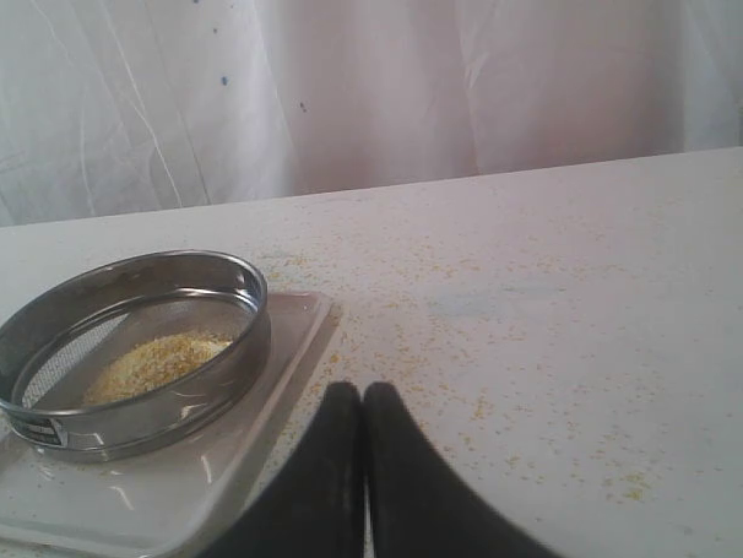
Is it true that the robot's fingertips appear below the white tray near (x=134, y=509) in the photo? No.
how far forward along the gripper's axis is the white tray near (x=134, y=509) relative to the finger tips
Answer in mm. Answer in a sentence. The remaining forward travel before the fingers are even with the white tray near (x=134, y=509) is 184 millimeters.
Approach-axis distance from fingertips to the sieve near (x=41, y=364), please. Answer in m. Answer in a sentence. The gripper's remaining advance to be level with the sieve near (x=41, y=364) is 0.327 meters.
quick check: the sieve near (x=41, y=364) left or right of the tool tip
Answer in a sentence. In this image, the sieve near (x=41, y=364) sits on the gripper's left.
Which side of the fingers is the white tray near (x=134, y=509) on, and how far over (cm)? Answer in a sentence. For the fingers to line up with the white tray near (x=134, y=509), the hand should shift 12.4 centimeters left.
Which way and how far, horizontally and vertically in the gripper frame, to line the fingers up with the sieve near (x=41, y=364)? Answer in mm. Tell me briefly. Shift 241 millimeters left and 164 millimeters down.
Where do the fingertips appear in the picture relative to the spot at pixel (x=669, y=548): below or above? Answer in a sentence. In the picture, the fingertips are above the spot at pixel (x=669, y=548).
